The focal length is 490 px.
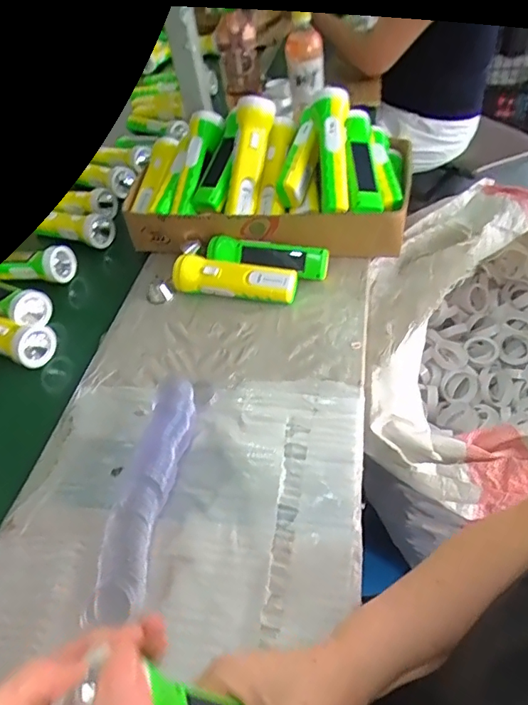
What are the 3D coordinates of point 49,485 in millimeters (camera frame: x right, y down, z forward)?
(-210, 130, 482)

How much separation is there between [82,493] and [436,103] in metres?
0.787

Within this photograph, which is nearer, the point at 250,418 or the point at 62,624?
the point at 62,624

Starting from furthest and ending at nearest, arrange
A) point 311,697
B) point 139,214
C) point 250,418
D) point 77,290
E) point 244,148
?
point 77,290
point 139,214
point 244,148
point 250,418
point 311,697

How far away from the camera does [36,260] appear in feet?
2.124

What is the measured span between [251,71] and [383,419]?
1.657ft

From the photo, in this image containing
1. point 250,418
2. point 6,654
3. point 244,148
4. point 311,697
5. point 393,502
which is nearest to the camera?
point 311,697

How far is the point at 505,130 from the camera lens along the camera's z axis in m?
0.906

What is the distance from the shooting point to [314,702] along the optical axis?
269 millimetres

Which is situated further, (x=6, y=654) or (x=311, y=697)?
(x=6, y=654)

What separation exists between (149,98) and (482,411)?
75.5 centimetres

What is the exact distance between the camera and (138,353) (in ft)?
1.906

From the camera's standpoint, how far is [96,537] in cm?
43.9

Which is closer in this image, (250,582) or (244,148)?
(250,582)

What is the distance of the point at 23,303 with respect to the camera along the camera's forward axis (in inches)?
23.85

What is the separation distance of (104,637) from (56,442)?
1.045 feet

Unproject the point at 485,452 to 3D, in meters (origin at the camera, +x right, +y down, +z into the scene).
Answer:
(0.250, 0.113, 0.555)

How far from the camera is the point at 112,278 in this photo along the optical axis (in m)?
0.737

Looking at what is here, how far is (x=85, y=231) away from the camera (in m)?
0.682

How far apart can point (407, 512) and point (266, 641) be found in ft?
1.525

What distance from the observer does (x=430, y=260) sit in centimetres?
66.3

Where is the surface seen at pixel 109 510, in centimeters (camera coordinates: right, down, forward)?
(-14.1, 14.5, 45.1)

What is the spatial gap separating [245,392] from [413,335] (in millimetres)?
222
